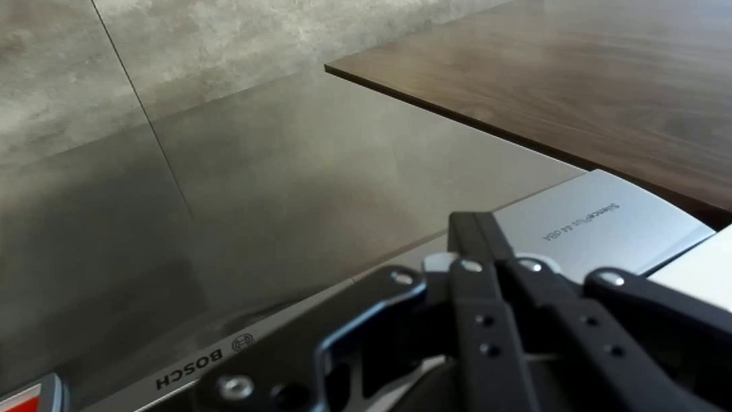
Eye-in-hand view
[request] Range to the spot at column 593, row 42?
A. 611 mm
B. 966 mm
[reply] A
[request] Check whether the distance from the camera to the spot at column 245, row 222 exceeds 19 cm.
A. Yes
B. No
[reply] A
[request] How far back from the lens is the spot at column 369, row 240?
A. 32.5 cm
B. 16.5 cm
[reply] A
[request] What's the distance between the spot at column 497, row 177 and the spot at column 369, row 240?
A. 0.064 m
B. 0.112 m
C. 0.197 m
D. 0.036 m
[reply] B
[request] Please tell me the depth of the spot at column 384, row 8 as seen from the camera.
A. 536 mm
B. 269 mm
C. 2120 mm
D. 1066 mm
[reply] D
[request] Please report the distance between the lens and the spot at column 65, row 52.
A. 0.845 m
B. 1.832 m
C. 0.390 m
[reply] A
